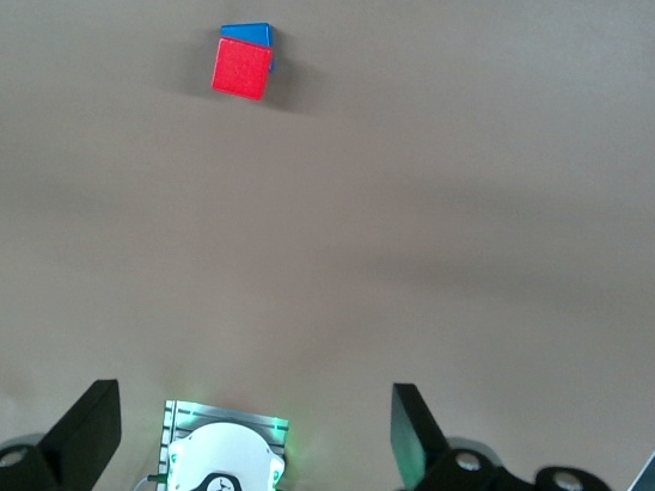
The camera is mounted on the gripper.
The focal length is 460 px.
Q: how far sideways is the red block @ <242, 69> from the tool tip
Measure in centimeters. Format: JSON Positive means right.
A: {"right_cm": -3.3}
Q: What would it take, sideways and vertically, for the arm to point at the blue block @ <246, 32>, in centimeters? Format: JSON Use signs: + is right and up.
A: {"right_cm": -3.1, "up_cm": 22.1}
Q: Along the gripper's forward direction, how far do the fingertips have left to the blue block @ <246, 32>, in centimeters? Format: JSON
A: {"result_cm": 33.8}
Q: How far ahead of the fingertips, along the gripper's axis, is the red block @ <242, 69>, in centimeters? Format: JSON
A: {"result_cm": 30.1}
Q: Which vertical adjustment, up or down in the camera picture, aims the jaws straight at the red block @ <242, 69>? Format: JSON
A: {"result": "up"}
